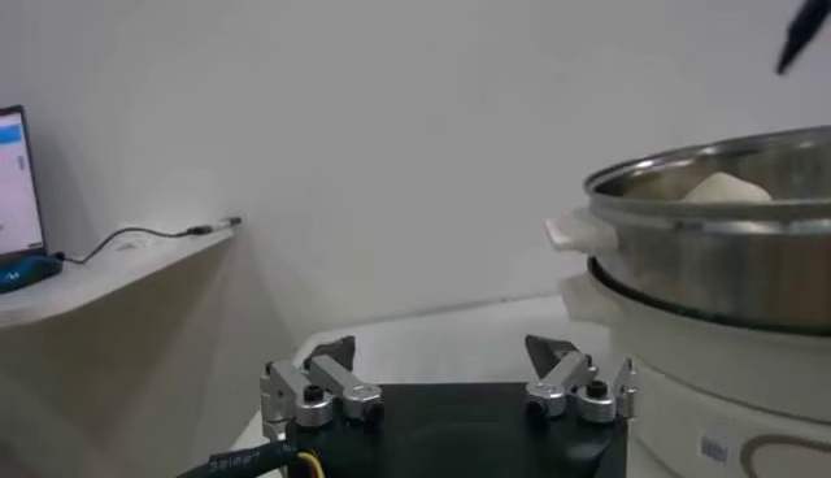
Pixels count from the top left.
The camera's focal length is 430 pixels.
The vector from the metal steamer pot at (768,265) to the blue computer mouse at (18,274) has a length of 715 millimetres.
